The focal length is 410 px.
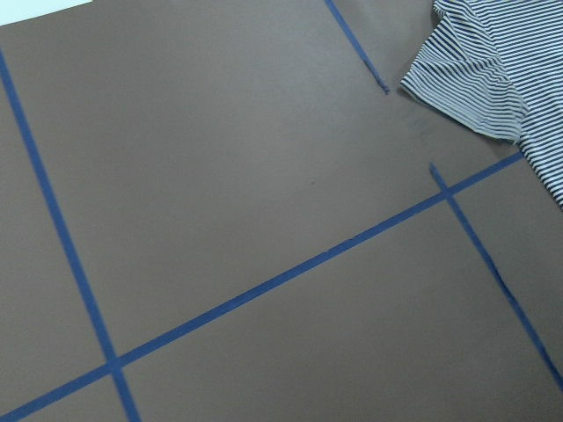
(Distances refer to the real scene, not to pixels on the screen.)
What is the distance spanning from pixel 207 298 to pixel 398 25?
0.437 meters

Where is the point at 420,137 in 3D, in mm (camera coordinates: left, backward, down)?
(-173, -510, -95)

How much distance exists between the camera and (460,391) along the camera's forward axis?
42.6 centimetres

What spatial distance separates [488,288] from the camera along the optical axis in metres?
0.465

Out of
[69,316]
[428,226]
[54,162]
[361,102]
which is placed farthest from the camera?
[361,102]

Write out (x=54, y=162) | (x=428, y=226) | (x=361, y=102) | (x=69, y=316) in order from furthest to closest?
(x=361, y=102)
(x=428, y=226)
(x=54, y=162)
(x=69, y=316)

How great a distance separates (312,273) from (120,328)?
19.9 centimetres

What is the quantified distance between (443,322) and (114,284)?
1.140 ft

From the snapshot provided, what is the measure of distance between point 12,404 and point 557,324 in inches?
22.26

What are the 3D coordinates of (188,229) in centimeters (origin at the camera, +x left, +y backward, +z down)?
(9.8, -43.2, 1.7)

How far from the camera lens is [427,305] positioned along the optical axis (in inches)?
17.65

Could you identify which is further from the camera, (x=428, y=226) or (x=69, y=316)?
(x=428, y=226)

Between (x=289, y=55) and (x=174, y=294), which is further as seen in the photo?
(x=289, y=55)

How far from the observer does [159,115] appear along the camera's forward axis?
0.464 m

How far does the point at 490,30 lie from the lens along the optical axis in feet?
1.893

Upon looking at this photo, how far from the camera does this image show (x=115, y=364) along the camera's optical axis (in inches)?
15.12

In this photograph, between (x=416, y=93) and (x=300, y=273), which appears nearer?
(x=300, y=273)

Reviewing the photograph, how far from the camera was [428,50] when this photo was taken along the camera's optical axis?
55.0cm

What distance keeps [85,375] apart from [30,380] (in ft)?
0.156

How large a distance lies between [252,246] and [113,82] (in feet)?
0.812

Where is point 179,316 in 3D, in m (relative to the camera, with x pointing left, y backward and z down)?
(0.101, -0.406, 0.102)

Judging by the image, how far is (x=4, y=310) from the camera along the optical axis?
1.254ft

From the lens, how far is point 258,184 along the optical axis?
0.458 m
